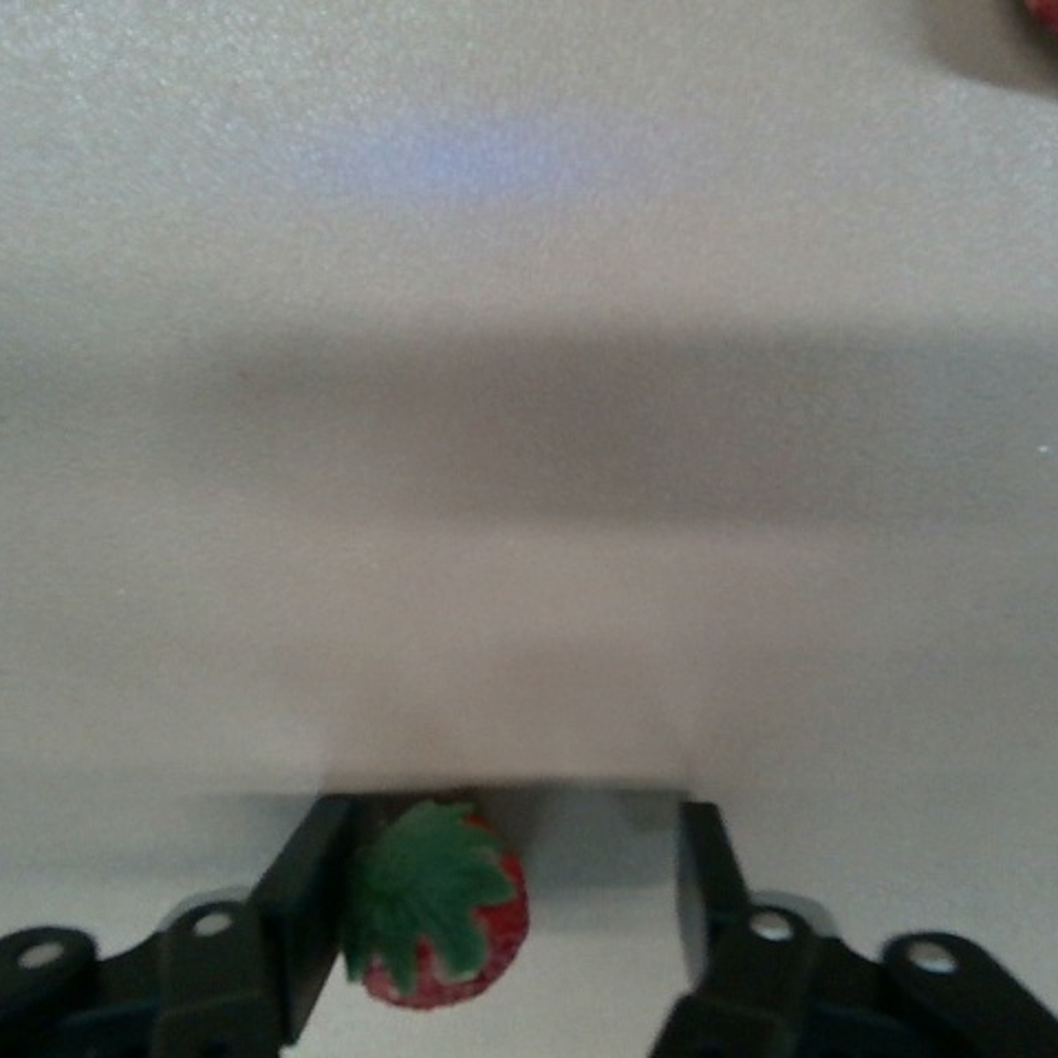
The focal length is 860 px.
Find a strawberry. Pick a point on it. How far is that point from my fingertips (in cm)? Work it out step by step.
Where the fingertips would meet: pixel (524, 843), depth ≈ 16.4 cm
Strawberry: pixel (435, 915), depth ≈ 13.1 cm
Forward = object depth − fingertip depth = 13.1 − 16.4 = -3.3 cm
Right of the fingertips ≈ -1.2 cm
Down from the fingertips ≈ 0.0 cm
Total distance = √(forward² + right² + down²) = √((-3.3)² + (-1.2)² + 0.0²) = 3.5 cm
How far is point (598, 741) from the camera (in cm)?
14.7
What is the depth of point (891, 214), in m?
0.12
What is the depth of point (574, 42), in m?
0.11
